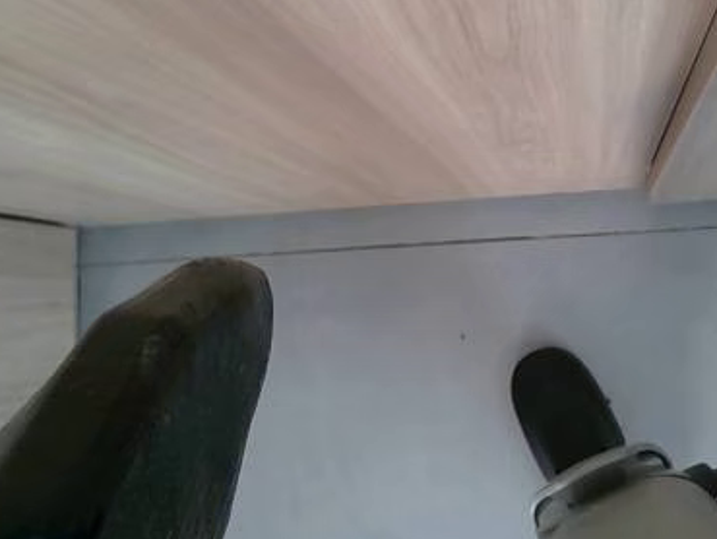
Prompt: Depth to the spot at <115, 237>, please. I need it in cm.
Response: The spot at <115, 237> has a depth from the camera of 74.0 centimetres.

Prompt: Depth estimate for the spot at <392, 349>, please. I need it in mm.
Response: The camera sees the spot at <392, 349> at a depth of 674 millimetres.

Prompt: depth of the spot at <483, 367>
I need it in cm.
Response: The depth of the spot at <483, 367> is 65.2 centimetres.

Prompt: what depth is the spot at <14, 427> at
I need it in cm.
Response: Looking through the camera, the spot at <14, 427> is about 6.7 centimetres away.

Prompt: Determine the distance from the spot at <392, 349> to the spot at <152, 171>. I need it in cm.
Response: The Euclidean distance from the spot at <392, 349> to the spot at <152, 171> measures 27.5 centimetres.

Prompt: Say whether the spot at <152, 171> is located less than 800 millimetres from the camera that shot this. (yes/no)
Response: yes

